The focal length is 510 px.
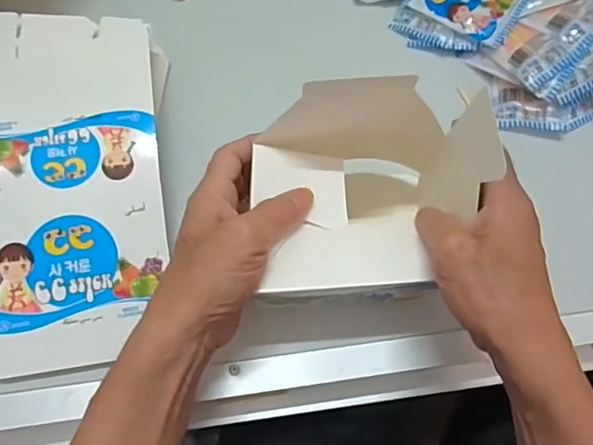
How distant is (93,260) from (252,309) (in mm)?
123

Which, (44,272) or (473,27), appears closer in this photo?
(44,272)

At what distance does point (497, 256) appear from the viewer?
28.4cm

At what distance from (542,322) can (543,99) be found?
0.796ft

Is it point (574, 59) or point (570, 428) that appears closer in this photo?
point (570, 428)

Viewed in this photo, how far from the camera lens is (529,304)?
0.279 meters

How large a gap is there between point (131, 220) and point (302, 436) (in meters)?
0.226

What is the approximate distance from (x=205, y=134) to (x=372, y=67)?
21.3cm

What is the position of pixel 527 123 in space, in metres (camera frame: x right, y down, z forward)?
(0.209, -0.090, 0.451)

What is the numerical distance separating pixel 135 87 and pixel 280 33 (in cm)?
23.6

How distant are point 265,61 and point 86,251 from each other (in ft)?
1.056

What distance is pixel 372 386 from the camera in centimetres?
43.8

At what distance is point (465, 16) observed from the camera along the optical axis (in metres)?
0.464

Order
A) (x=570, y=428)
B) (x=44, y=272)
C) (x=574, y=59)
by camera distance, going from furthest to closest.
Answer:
(x=574, y=59), (x=44, y=272), (x=570, y=428)

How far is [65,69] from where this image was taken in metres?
0.410

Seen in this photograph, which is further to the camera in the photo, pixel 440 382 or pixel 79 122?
pixel 440 382

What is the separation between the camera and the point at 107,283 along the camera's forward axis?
15.16 inches

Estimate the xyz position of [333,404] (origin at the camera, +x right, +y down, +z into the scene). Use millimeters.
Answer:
(32, 151, 441)

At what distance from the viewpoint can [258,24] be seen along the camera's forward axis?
1.896 ft

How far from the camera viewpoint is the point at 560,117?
0.440 meters

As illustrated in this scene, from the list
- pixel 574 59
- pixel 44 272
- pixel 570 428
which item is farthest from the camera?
pixel 574 59

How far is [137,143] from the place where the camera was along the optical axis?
0.396 meters

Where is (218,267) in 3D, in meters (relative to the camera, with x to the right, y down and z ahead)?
(-0.044, 0.024, 0.292)
